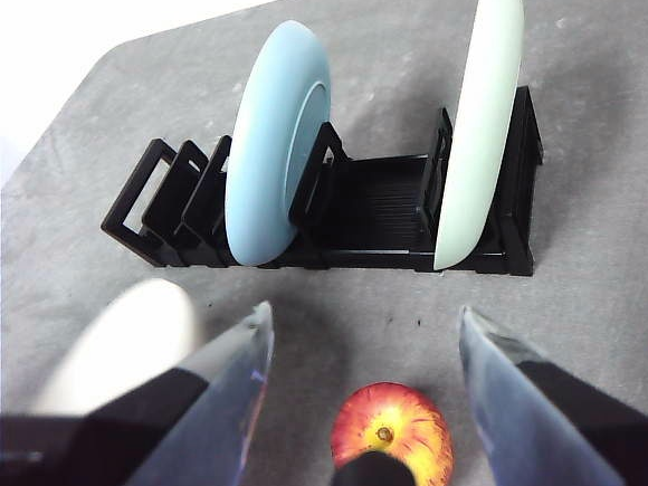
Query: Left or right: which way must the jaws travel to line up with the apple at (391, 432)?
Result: From what I can see, right.
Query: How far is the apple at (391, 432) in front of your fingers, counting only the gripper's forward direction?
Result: That'd be 11.5 cm.
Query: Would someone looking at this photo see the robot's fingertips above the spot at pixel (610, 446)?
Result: Yes.
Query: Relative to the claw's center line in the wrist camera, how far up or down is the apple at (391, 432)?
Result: Jog 14.7 cm down.
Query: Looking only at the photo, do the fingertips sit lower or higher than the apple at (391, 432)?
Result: The fingertips are higher in the photo.
